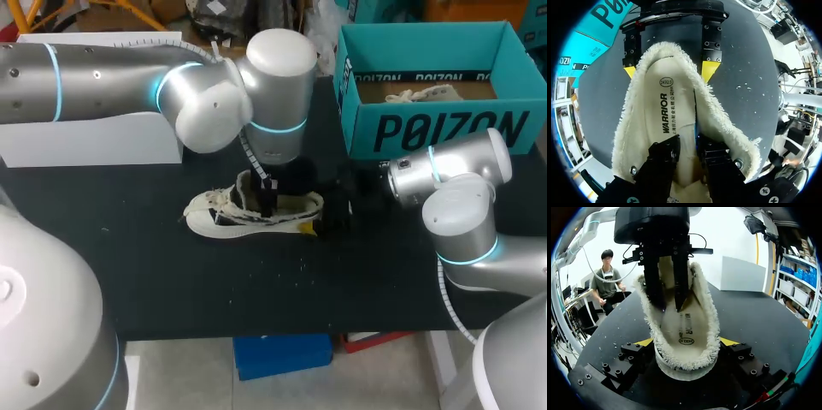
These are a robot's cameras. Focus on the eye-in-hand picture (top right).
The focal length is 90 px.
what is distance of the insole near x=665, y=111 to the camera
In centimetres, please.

About 10.7 centimetres.

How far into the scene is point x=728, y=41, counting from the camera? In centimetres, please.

About 11.9 centimetres.

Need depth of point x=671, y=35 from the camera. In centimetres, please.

About 11.6 centimetres.

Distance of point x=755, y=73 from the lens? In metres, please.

About 0.125 metres.

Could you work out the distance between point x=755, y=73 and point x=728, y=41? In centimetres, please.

About 7.7 centimetres.

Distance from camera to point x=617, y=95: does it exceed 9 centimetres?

Yes.

